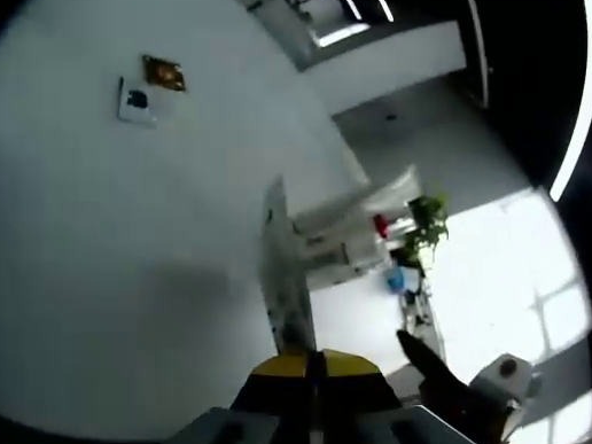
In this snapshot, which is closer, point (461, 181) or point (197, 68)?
point (197, 68)

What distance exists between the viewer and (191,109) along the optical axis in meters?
0.253

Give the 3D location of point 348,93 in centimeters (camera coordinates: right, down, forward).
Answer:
(60.4, -156.7, 260.6)

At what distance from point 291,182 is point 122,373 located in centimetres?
38.1

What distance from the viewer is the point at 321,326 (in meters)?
0.328

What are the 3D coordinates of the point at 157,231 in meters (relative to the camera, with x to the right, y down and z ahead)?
(-0.108, 0.005, 0.168)

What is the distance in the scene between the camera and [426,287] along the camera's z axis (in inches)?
56.88

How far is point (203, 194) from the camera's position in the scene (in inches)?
8.98

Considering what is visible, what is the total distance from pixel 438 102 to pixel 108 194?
3616 millimetres

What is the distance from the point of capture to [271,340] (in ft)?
0.750

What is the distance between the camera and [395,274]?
0.919 metres

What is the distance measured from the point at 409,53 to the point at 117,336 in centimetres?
308.8

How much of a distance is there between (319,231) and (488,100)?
11.493ft

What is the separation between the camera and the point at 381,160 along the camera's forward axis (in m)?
2.851

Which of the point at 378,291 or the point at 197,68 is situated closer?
the point at 197,68

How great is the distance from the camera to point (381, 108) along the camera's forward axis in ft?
9.934

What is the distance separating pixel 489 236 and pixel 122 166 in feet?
8.798

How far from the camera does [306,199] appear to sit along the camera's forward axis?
45.9cm

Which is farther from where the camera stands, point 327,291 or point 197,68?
point 327,291

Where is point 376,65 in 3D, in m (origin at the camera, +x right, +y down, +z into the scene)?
(0.877, -1.799, 2.243)

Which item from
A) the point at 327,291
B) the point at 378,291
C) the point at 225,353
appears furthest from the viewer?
the point at 378,291

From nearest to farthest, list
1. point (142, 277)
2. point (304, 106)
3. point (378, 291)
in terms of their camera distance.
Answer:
point (142, 277), point (378, 291), point (304, 106)

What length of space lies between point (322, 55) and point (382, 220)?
2.810 meters
